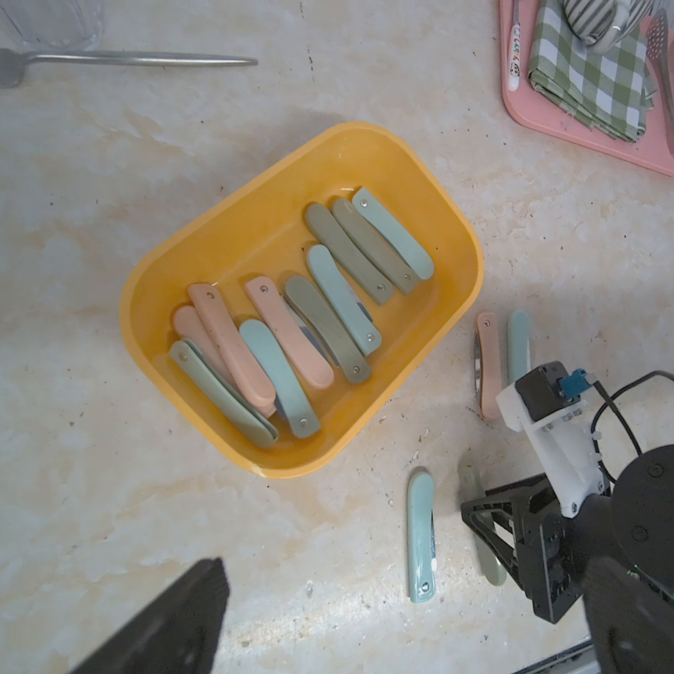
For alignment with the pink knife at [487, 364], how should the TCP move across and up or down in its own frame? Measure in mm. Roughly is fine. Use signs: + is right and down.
(94, 88)
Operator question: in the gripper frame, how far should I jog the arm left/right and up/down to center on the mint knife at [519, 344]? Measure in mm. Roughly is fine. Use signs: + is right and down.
(131, 79)
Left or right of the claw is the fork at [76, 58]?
left
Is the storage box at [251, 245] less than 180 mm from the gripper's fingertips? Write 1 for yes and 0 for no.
0
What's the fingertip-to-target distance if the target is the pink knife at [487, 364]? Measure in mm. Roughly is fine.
287
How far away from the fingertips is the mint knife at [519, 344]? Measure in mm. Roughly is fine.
318
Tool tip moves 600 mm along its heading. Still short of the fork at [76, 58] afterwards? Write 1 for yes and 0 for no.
0
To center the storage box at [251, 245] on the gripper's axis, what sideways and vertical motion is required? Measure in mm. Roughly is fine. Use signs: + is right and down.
(-111, -22)
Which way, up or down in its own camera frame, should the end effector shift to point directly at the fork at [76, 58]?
up
